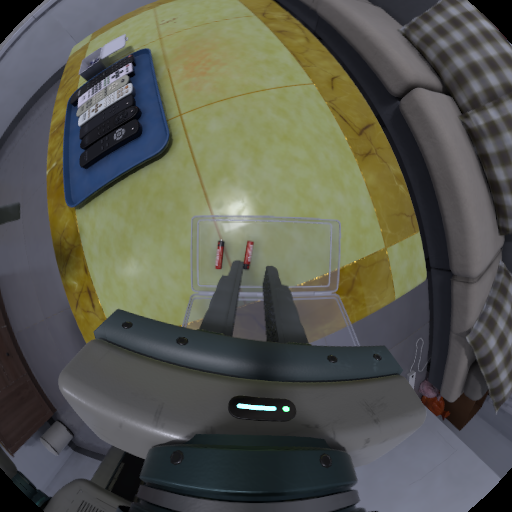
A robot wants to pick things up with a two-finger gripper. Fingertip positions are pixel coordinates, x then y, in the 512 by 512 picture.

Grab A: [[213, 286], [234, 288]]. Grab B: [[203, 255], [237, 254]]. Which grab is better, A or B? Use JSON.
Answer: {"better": "B", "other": "misses"}

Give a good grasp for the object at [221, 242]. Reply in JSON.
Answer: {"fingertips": [[210, 253], [231, 254]]}

